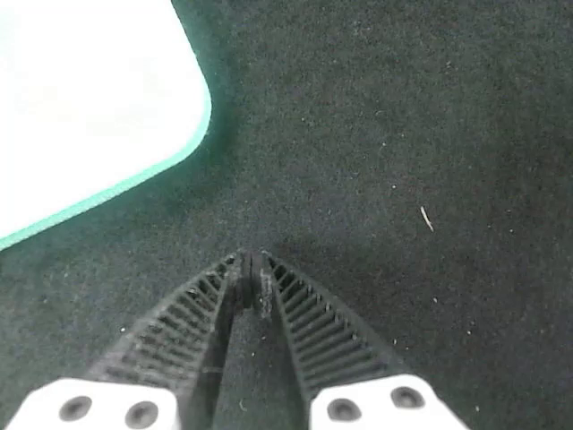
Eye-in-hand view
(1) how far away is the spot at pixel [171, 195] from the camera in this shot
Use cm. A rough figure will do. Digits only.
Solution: 14
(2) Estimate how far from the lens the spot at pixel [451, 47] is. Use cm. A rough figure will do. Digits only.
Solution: 15
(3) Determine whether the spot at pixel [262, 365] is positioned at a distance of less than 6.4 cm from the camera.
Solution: no
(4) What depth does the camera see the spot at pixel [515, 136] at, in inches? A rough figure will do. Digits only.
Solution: 6
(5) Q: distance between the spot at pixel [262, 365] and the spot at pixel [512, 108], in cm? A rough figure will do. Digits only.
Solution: 13
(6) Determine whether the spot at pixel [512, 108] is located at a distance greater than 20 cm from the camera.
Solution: no
